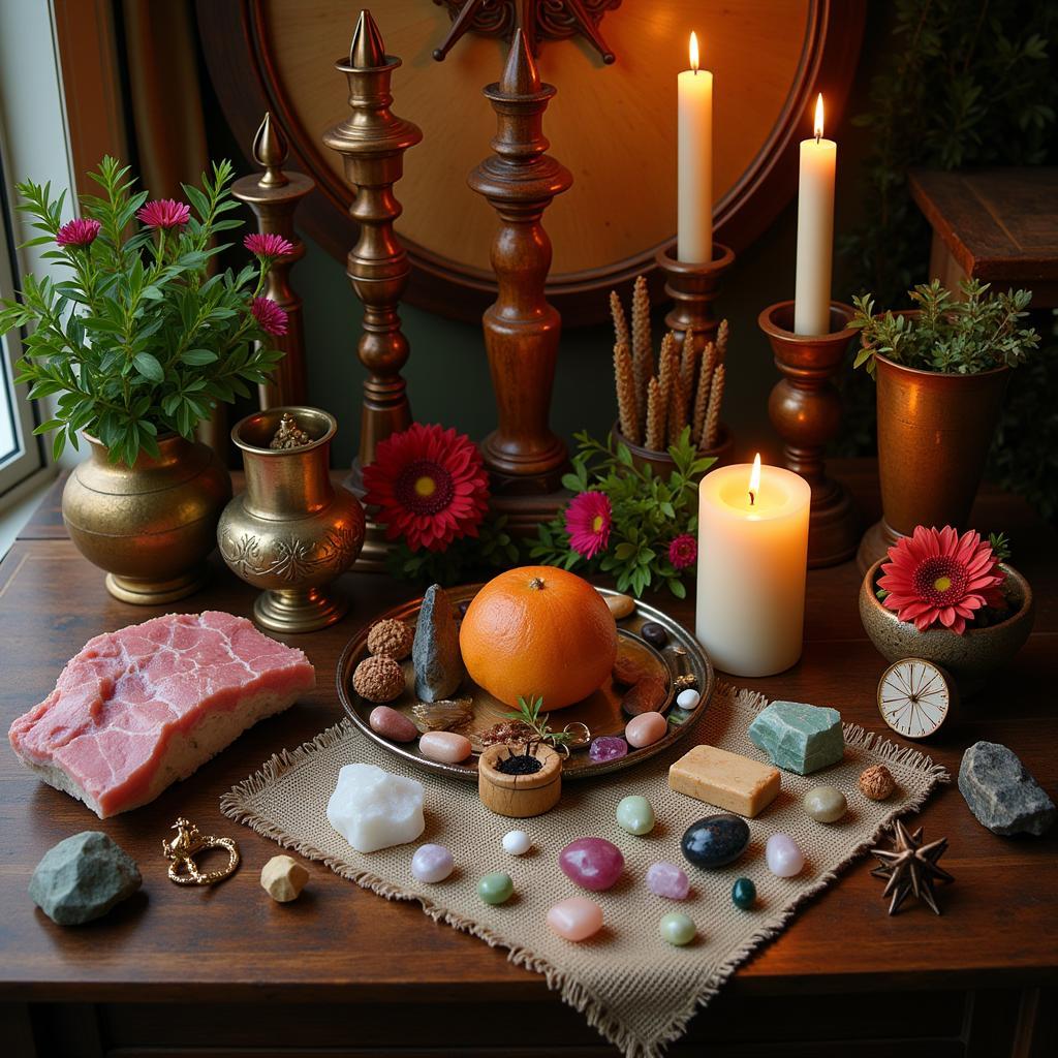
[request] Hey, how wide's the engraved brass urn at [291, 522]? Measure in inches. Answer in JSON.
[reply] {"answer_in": 3.3}
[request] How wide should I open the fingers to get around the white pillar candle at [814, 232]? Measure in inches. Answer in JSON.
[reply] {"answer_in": 0.8}
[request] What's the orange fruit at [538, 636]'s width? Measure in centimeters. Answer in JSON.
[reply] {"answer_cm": 8.5}
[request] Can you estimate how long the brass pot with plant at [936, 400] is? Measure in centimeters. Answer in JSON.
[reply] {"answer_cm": 17.2}
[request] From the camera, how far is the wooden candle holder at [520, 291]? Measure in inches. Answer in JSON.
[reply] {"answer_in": 48.9}
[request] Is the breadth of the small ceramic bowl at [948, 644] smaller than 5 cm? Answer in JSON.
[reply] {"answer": false}
